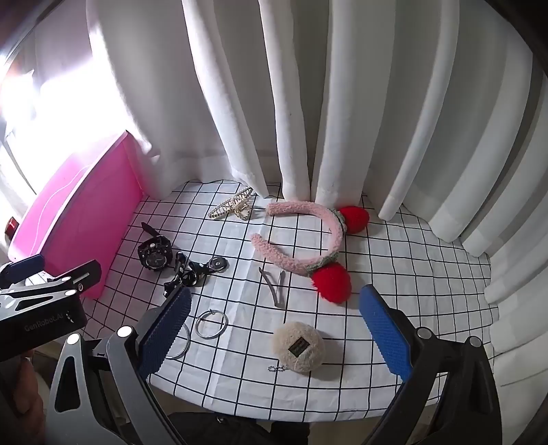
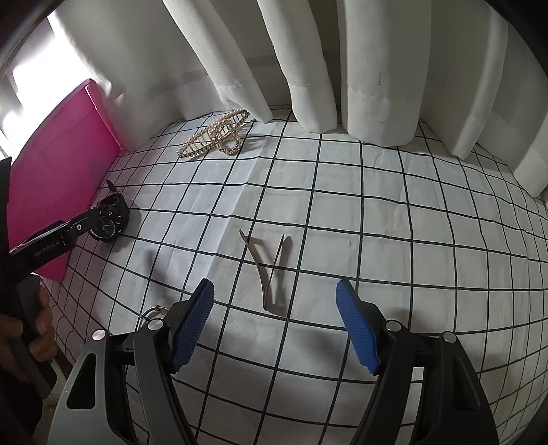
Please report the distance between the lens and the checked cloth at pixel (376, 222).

About 16.6 cm from the camera.

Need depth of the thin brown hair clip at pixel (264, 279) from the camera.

16.2 cm, roughly.

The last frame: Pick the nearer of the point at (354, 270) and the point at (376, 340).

The point at (376, 340) is in front.

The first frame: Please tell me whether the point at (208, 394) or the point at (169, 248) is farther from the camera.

I think the point at (169, 248).

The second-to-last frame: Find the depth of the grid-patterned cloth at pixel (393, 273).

About 33.0 cm from the camera.

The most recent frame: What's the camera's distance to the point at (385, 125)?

17.7 cm, roughly.

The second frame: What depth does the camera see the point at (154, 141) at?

I'd say 30.6 cm.

